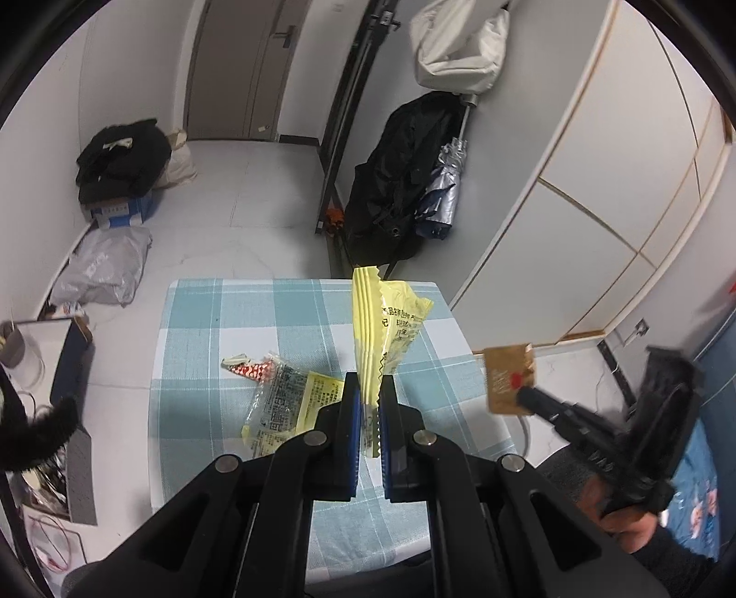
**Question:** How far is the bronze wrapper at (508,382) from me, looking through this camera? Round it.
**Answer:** Roughly 21cm from the viewpoint.

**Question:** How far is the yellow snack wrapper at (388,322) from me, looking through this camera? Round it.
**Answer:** Roughly 13cm from the viewpoint.

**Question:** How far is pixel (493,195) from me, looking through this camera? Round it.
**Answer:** Roughly 48cm from the viewpoint.

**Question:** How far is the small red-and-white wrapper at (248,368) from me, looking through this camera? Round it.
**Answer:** Roughly 29cm from the viewpoint.

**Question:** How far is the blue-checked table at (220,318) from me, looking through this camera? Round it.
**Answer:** Roughly 33cm from the viewpoint.

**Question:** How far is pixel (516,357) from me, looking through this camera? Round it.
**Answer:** Roughly 21cm from the viewpoint.

